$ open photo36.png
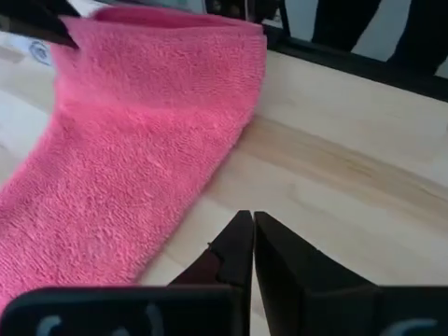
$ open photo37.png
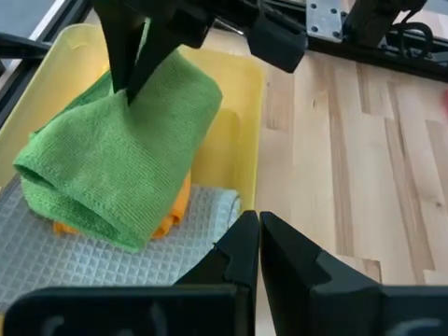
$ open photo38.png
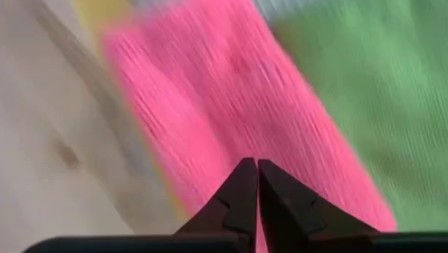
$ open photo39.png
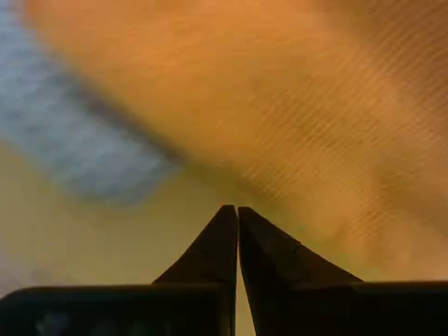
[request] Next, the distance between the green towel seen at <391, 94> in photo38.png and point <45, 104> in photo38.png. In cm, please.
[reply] 23.8
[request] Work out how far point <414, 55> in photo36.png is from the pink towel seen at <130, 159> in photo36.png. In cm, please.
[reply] 23.0
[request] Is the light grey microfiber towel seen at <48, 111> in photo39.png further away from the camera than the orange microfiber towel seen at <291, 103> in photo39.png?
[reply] yes
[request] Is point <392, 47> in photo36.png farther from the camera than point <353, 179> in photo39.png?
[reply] yes
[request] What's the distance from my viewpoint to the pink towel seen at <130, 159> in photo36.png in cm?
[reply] 23.1
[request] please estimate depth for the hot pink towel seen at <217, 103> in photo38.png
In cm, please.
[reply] 17.4
